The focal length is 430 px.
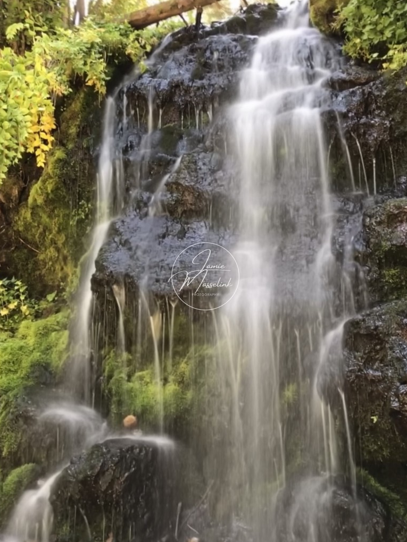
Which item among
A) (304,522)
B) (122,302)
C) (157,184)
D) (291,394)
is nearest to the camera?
(304,522)

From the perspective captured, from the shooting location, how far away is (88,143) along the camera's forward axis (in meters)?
6.61

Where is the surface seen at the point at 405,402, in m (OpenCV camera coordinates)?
(1.49, 0.97, 3.20)

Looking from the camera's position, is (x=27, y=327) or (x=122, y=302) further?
(x=27, y=327)

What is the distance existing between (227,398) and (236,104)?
4.21m

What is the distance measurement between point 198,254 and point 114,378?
5.56 ft

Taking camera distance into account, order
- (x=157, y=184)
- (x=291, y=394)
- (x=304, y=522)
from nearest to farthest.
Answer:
1. (x=304, y=522)
2. (x=291, y=394)
3. (x=157, y=184)

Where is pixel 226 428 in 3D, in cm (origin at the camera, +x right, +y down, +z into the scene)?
(23, 158, 433)

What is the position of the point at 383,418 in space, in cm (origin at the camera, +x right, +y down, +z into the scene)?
(142, 117, 341)

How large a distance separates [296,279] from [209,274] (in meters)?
0.93

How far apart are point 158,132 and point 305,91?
7.17 feet

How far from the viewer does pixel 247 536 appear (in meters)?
3.82

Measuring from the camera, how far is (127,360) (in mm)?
4899

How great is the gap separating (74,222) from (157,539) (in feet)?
14.0

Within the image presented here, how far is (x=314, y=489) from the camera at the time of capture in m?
3.62

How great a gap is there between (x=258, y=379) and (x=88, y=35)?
19.1 feet

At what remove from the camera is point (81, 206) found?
636 cm

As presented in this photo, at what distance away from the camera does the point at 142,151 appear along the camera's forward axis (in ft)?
20.8

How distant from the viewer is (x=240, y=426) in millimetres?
4280

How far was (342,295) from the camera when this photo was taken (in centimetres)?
437

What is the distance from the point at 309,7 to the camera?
23.9ft

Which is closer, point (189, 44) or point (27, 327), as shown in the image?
point (27, 327)

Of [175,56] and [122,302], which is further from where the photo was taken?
[175,56]
